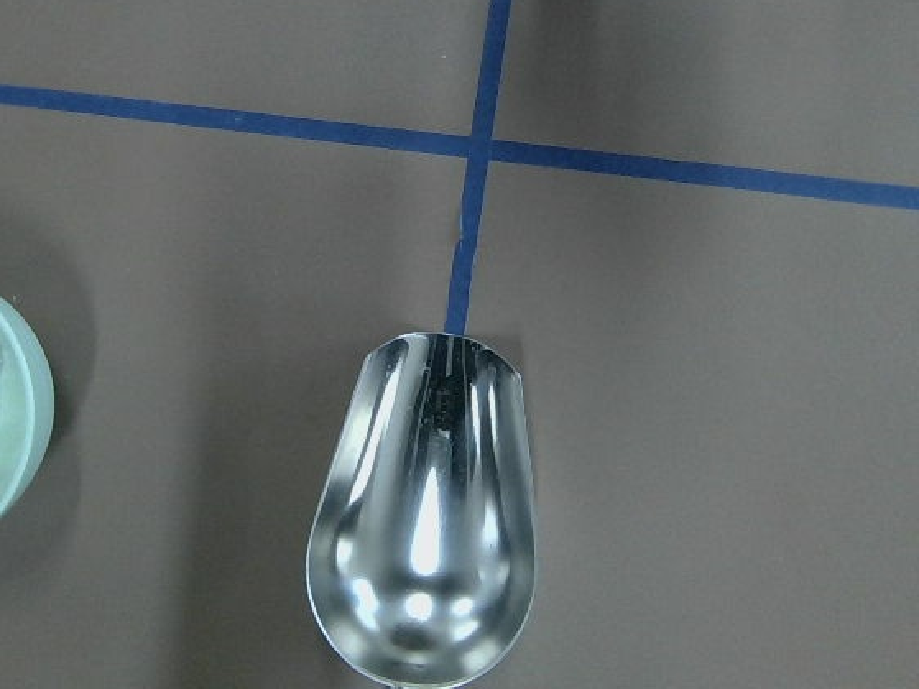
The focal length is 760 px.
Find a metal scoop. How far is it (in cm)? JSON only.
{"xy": [420, 561], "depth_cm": 33.9}
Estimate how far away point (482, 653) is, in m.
0.34
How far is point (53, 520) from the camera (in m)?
0.38
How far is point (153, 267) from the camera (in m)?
0.38
